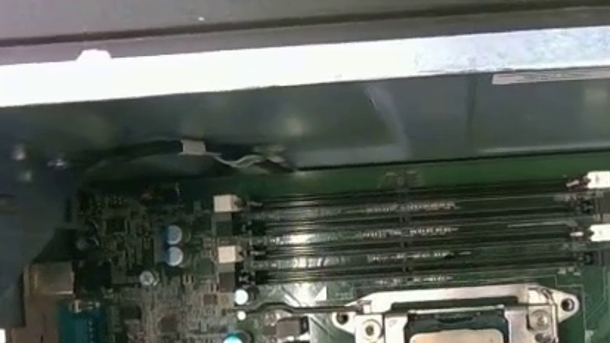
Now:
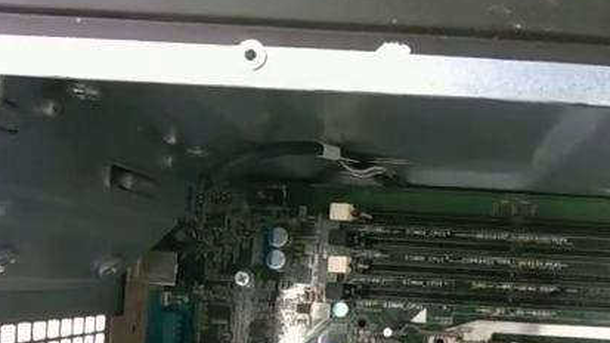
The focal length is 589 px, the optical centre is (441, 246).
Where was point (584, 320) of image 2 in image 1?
[479, 280]
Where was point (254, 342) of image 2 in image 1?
[167, 337]
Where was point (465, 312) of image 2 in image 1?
[364, 286]
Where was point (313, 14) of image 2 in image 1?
[14, 33]
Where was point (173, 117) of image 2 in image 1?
[9, 136]
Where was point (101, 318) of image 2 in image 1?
out of view
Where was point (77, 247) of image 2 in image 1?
out of view
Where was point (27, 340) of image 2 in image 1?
out of view
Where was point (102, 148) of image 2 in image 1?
out of view
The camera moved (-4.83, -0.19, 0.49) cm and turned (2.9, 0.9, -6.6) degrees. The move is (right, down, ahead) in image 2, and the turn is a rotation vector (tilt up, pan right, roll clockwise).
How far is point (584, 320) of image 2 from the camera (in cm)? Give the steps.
In image 1: (479, 280)
Lens distortion: small
Without the rotation = (479, 280) rotated by (-2.9, -0.9, 6.6) degrees = (464, 314)
Shift in x = 464 - 584 = -120 px
Pixels from centre = 464 - 441 = 23 px
Depth = (focal length · move right - pixels from centre · move ahead) / shift = (589 · (-4.83) - 23 · 0.49) / (-120) = (-2844.87 - 11.27) / (-120) = -2856.14 / (-120) = 23.8 cm
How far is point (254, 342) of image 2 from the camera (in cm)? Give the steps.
In image 1: (167, 337)
Lens distortion: small
Without the rotation = (167, 337) rotated by (-2.9, -0.9, 6.6) degrees = (143, 335)
Shift in x = 143 - 254 = -111 px
Pixels from centre = 143 - 441 = -298 px
Depth = (focal length · move right - pixels from centre · move ahead) / shift = (589 · (-4.83) - (-298) · 0.49) / (-111) = (-2844.87 - (-146.02)) / (-111) = -2698.85 / (-111) = 24.3 cm
